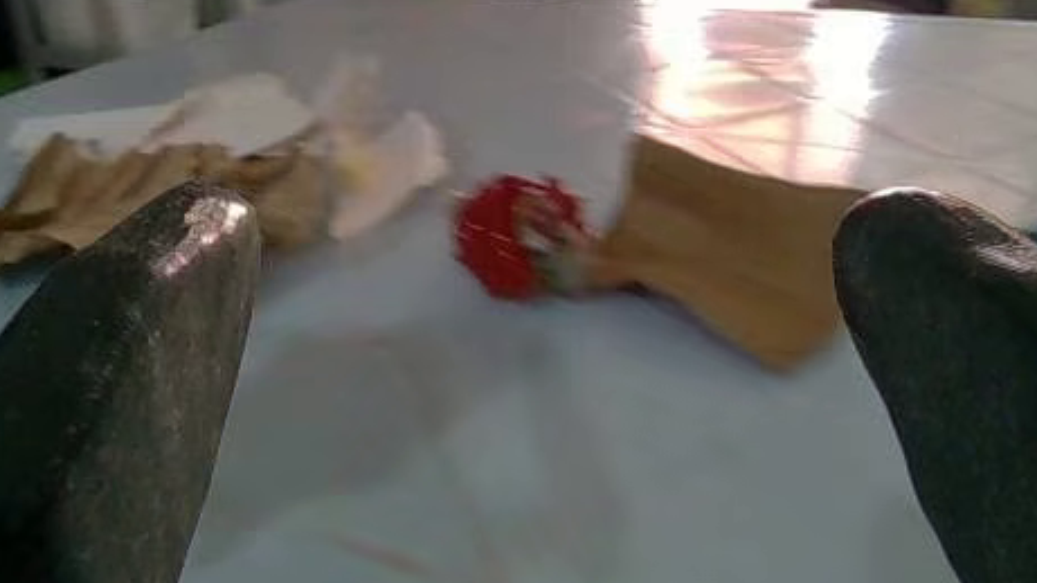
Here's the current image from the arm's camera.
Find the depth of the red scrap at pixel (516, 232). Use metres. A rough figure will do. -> 0.33 metres
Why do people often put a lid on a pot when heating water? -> The lid keeps heat in, so the water boils sooner.
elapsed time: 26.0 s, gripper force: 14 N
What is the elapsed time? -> 26.0 s
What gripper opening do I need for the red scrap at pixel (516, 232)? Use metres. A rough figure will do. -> 0.05 metres
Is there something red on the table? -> Yes, there is.
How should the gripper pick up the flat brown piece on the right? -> Close gently on one of its edges and lift slowly so it doesn't tear or crumple.
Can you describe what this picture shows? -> Two dark gripper fingers reach over a pale, shiny table with a red bundle, a flat brown piece and some crumpled brown and whitish scraps on it.
